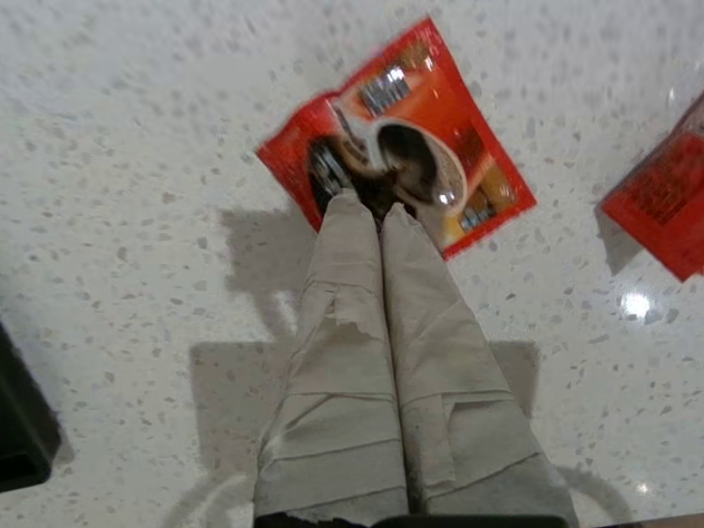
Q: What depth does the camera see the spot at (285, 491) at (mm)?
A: Around 75 millimeters.
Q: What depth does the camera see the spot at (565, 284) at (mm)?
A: Around 177 millimeters.
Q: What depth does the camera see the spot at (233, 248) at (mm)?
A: Around 173 millimeters.
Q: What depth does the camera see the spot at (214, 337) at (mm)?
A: Around 183 millimeters.
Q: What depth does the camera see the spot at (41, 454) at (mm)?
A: Around 186 millimeters.
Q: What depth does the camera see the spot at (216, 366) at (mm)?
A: Around 186 millimeters.
